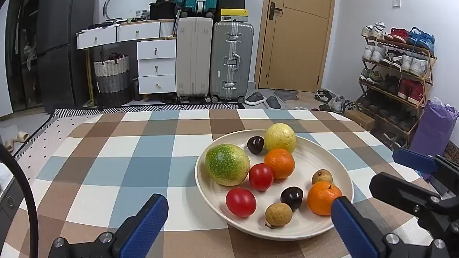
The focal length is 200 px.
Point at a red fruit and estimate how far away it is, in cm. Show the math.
Pixel: (260, 173)
Edges: (261, 163), (261, 191)
Size in the image = 191 − 163 = 28 px
True size ≈ 3.7 cm
Distance from the camera = focal length × true size ÷ size in the image = 200 × 3.7 ÷ 28 = 26.4 cm
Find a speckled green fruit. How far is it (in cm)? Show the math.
Pixel: (227, 163)
Edges: (209, 174), (246, 155)
Size in the image = √((246 − 209)² + (174 − 155)²) = 42 px
True size ≈ 5.5 cm
Distance from the camera = focal length × true size ÷ size in the image = 200 × 5.5 ÷ 42 = 26.2 cm
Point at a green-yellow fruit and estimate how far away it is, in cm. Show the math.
Pixel: (280, 135)
Edges: (264, 135), (296, 139)
Size in the image = √((296 − 264)² + (139 − 135)²) = 32 px
True size ≈ 5.3 cm
Distance from the camera = focal length × true size ÷ size in the image = 200 × 5.3 ÷ 32 = 33.1 cm
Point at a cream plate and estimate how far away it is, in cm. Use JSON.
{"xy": [310, 157], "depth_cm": 34.1}
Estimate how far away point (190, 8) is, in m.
1.892
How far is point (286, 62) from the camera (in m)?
2.727
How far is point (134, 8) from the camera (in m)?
1.656
